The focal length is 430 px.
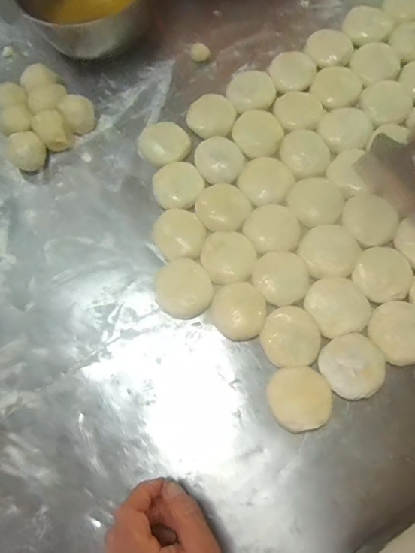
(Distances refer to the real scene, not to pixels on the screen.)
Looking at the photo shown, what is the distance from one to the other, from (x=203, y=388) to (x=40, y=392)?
0.550 feet

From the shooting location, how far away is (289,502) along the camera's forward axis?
0.398m

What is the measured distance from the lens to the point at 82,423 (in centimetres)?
43.7

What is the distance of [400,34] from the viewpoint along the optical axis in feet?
1.713

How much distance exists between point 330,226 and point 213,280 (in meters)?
0.139

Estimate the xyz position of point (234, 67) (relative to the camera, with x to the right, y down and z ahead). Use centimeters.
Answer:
(3.5, -26.8, 55.8)

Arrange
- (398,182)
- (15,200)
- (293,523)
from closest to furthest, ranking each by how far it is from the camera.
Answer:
(293,523) < (398,182) < (15,200)

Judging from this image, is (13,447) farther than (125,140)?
No

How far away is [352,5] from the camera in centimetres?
56.2

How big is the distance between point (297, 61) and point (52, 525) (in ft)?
1.888

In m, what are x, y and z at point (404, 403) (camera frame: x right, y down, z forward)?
(0.188, 0.122, 0.416)

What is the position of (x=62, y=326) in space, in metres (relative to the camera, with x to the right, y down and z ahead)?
(-0.155, 0.054, 0.466)

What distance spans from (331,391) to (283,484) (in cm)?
9.6

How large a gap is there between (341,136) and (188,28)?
0.267 metres

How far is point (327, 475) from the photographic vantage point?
406mm

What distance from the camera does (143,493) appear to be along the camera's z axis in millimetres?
370

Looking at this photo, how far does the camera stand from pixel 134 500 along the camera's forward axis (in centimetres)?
36.3

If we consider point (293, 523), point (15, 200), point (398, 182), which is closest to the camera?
point (293, 523)

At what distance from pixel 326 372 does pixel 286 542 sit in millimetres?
155

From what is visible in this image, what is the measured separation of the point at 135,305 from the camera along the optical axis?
18.47 inches

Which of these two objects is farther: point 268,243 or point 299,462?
point 268,243

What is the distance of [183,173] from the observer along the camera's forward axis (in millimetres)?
500

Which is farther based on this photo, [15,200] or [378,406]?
[15,200]
